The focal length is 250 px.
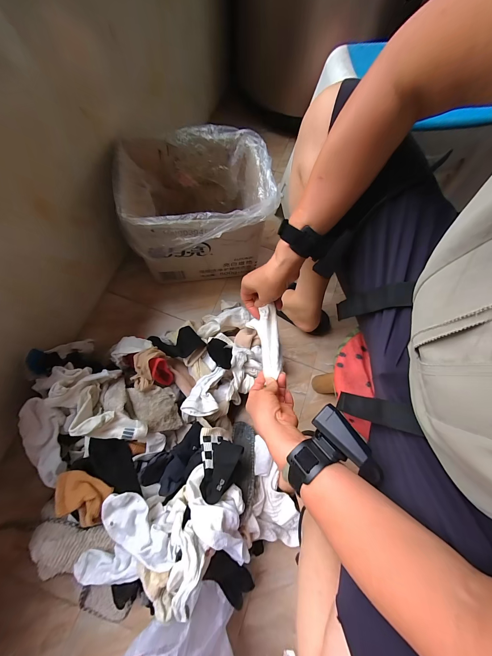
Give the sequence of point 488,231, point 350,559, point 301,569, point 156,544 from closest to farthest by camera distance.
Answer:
point 488,231
point 350,559
point 301,569
point 156,544

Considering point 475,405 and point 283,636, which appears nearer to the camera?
point 475,405

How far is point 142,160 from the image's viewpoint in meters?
0.59

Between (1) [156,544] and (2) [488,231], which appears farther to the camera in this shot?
(1) [156,544]

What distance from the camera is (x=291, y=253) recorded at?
34.3 centimetres

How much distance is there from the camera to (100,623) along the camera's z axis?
47.3cm

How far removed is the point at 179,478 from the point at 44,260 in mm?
488

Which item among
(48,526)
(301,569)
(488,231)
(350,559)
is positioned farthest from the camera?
(48,526)

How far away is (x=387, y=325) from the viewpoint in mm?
336

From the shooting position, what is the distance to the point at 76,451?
494 millimetres

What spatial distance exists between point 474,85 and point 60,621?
0.94 meters

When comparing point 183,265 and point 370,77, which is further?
point 183,265

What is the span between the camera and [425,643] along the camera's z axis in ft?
0.58

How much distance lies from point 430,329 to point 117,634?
0.73 metres

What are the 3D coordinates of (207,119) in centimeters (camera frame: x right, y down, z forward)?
(-15.5, -83.1, 100.6)

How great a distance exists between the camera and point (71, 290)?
1.801ft

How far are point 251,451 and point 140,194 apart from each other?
22.83 inches

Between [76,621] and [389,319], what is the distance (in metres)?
0.77

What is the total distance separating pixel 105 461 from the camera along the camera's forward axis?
1.475 ft

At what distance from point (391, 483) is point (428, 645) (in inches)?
5.26

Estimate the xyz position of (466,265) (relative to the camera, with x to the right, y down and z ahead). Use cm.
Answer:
(16.2, -4.6, 18.6)

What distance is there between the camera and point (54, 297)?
0.53 metres

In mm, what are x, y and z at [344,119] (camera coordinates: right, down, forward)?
(105, -221, 268)
